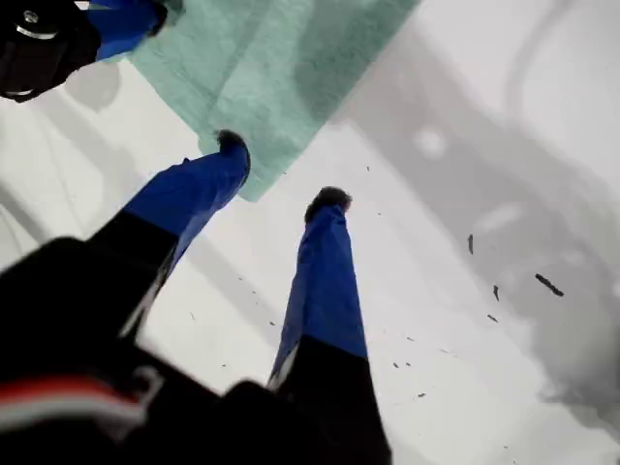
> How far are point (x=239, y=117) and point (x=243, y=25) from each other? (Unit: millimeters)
~49 millimeters
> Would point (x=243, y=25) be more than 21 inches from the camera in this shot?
no
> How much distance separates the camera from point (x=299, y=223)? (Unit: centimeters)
~28.9 centimeters
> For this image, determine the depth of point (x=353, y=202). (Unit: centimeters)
~26.3 centimeters
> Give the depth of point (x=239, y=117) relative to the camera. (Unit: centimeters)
~27.0 centimeters
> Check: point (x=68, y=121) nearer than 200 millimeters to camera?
no
